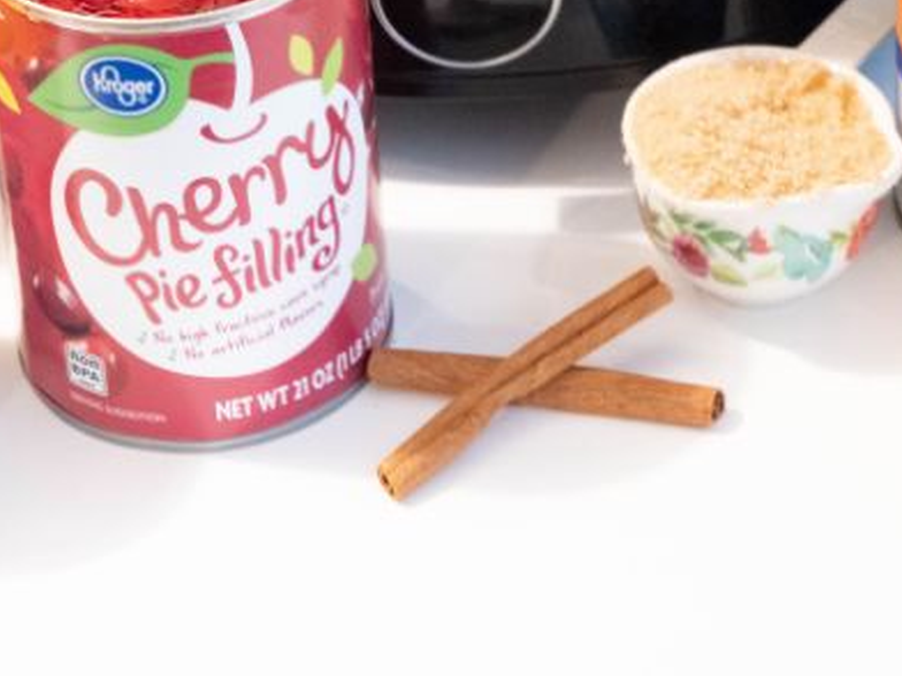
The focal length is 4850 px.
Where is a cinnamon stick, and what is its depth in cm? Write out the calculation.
Pixel: (562, 389)
Edges: (369, 366), (723, 408)
Apparent size = √((723 - 369)² + (408 - 366)²) = 356 px
Actual size ≈ 7.2 cm
Distance from the camera = focal length × actual size / apparent size = 4850 × 7.2 / 356 = 98.1 cm
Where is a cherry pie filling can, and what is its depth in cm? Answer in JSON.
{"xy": [182, 116], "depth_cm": 93.3}
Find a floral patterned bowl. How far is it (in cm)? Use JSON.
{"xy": [765, 226], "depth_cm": 98.7}
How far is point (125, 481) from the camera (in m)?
0.973
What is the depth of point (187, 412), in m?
0.974
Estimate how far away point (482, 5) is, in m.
1.017
